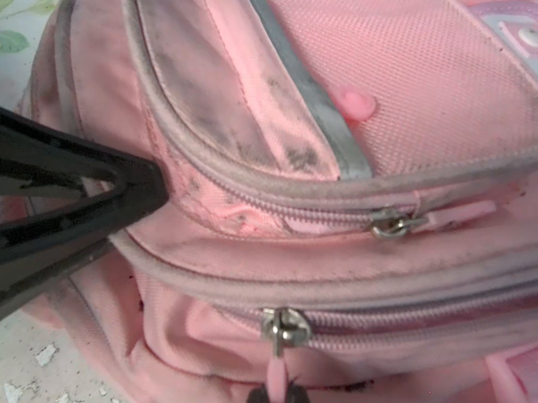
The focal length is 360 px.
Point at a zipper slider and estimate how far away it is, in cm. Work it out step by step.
Pixel: (290, 333)
Edge pixels: (262, 338), (304, 315)
Span in the image = sqrt((304 - 262)**2 + (338 - 315)**2) = 48 px
True span ~ 1.3 cm
Depth = focal length * true span / span in the image = 360 * 1.3 / 48 = 9.8 cm
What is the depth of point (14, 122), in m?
0.103
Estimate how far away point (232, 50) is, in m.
0.142
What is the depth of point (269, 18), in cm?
15.2
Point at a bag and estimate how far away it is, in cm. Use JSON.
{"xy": [450, 118], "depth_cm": 13.2}
